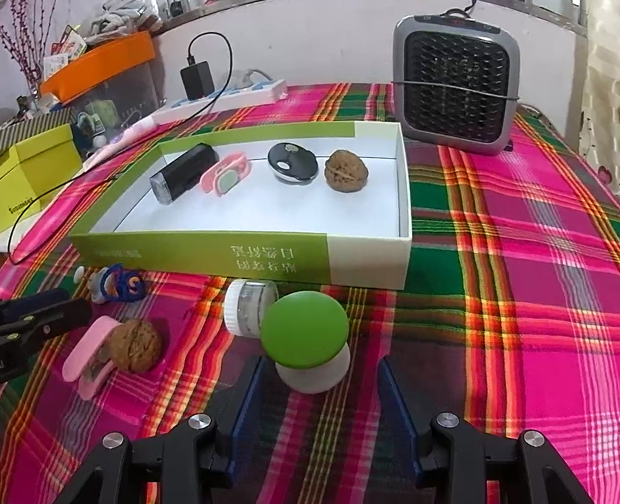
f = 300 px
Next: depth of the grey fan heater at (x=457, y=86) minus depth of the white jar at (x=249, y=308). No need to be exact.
approx. 0.09m
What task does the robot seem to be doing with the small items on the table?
Sorting small items into a box
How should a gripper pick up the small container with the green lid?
Grip its sides gently, keeping it upright
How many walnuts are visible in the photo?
There are two walnuts.
